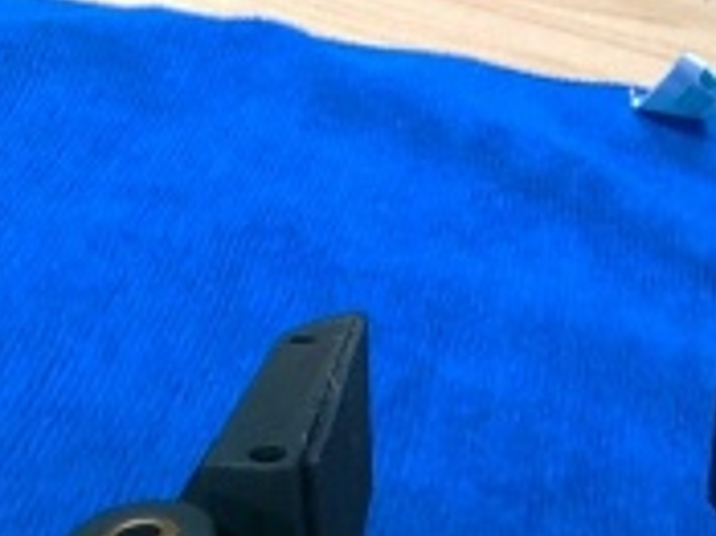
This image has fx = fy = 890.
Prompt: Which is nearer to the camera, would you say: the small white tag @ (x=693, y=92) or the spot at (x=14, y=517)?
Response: The spot at (x=14, y=517)

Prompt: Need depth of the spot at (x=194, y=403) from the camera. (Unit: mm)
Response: 171 mm

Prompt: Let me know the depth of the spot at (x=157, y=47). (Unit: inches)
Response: 9.8 in

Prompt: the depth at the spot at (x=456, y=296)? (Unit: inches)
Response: 7.5 in

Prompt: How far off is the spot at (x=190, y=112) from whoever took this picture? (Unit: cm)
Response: 23.0 cm

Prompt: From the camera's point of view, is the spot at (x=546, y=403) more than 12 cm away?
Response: Yes

